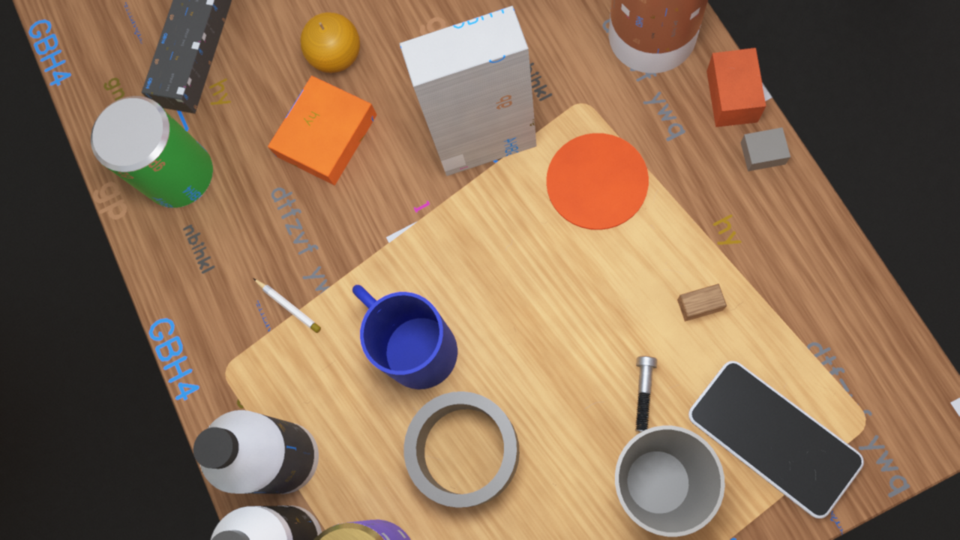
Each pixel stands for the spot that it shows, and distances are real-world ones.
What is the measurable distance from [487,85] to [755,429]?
0.378 meters

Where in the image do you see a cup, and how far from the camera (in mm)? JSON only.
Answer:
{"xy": [670, 481], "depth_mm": 765}

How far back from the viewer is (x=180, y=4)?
0.903m

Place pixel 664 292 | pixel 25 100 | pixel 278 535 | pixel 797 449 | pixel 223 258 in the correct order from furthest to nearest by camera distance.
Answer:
1. pixel 25 100
2. pixel 223 258
3. pixel 664 292
4. pixel 797 449
5. pixel 278 535

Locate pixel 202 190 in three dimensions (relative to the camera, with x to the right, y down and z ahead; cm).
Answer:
(-27.8, -8.0, 87.4)

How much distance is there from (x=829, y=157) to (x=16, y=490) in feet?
5.632

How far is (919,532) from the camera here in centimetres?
152.7

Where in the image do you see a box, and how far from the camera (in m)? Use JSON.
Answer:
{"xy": [322, 130], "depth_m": 0.860}

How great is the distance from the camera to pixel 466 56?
0.674 metres

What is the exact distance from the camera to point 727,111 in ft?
2.679

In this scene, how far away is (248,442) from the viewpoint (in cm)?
66.9

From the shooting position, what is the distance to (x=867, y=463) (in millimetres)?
760

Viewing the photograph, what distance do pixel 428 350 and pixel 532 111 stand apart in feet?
0.786

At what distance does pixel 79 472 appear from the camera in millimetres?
1698

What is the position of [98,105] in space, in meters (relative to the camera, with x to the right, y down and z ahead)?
(-0.403, -0.174, 0.922)

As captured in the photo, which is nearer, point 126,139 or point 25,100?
point 126,139

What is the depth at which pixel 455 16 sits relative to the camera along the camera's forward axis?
0.908 m

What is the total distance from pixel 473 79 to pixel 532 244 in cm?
20.0

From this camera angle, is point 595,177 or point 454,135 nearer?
point 454,135
